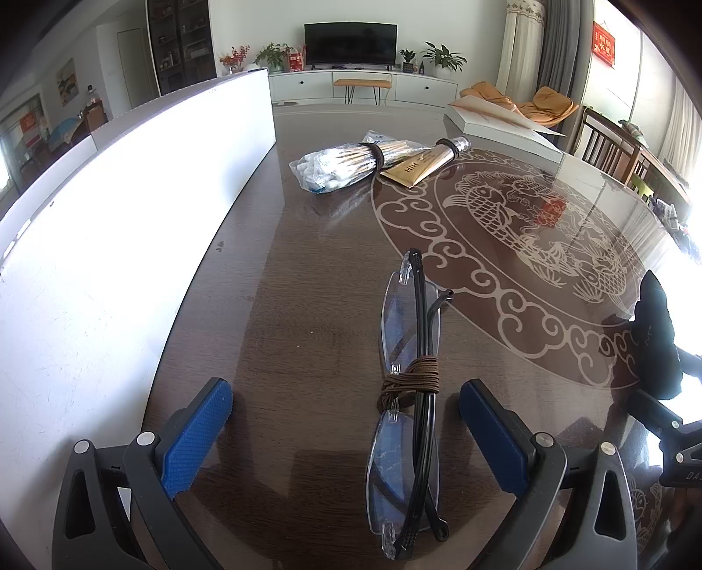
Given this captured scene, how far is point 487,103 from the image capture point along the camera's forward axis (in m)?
0.33

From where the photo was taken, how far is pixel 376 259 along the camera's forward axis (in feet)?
0.54

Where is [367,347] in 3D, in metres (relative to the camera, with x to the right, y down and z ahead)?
(0.012, 0.021, 0.130)

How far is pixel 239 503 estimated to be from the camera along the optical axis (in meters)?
0.09

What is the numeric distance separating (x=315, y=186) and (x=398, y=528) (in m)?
0.21

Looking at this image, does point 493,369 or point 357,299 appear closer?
point 493,369

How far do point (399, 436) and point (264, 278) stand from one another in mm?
113

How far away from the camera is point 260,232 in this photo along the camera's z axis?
0.593 feet

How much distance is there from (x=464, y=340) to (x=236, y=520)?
0.14 m

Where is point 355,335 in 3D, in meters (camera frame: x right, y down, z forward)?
(0.006, 0.015, 0.134)

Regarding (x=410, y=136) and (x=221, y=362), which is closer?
(x=221, y=362)

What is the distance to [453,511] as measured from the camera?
82mm

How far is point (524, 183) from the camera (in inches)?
9.73

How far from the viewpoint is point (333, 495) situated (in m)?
0.09

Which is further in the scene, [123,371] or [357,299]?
[357,299]

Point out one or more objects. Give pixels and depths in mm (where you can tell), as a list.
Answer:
- long white box (109, 211)
- flat white box (500, 124): 337 mm
- gold tube (423, 159): 230 mm
- folded glasses (408, 395)
- glass table (307, 272)

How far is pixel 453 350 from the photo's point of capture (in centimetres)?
12.8

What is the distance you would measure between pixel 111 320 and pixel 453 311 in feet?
0.56
